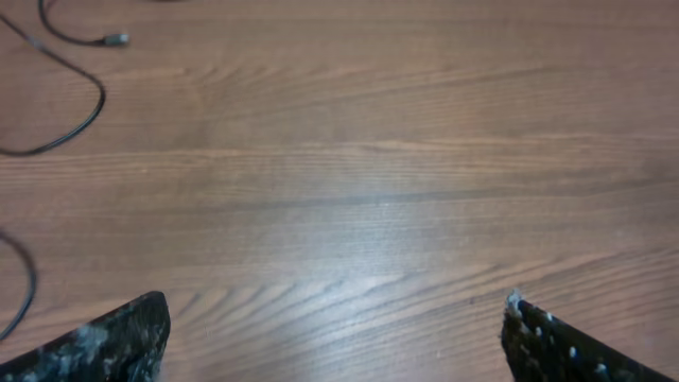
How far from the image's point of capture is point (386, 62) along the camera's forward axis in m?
0.479

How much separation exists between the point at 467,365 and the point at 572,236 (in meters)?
0.203

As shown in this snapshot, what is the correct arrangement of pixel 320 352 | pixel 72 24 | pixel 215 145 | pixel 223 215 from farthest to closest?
1. pixel 72 24
2. pixel 215 145
3. pixel 223 215
4. pixel 320 352

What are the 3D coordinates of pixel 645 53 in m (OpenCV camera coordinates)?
(0.490, -0.222, 0.548)

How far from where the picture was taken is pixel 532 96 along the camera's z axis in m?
0.485

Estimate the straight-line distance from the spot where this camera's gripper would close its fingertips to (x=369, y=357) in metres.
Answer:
0.266

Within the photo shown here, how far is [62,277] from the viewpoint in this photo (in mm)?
326

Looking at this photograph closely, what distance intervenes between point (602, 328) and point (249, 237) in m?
0.388

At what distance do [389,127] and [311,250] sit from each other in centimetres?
18.5

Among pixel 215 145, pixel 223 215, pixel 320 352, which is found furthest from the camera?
pixel 215 145

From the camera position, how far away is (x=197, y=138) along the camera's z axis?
0.400m

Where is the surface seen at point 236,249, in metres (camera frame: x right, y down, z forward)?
(-0.107, 0.060, 0.354)

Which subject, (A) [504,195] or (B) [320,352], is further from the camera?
(A) [504,195]

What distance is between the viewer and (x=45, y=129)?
0.383 m

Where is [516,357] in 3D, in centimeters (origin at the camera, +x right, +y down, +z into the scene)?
(4.5, 4.3, 8.8)

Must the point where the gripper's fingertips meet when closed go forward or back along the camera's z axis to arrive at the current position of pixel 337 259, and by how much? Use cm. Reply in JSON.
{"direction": "forward", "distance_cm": 26.7}

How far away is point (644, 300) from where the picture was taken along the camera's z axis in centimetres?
38.2

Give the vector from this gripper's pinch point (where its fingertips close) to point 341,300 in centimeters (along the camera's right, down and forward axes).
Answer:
(0.2, 7.6, 25.1)

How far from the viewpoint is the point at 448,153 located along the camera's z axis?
0.431 metres

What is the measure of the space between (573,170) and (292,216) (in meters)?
0.364

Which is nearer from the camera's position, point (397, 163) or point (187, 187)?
point (187, 187)

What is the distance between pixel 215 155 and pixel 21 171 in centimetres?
19.9

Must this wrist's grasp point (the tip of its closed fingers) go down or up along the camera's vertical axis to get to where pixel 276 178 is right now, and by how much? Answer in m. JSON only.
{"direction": "up", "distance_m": 0.048}

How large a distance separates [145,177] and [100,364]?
0.350 meters

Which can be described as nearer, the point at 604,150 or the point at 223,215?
the point at 223,215

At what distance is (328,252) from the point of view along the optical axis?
36.4 centimetres

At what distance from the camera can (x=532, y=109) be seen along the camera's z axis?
0.475m
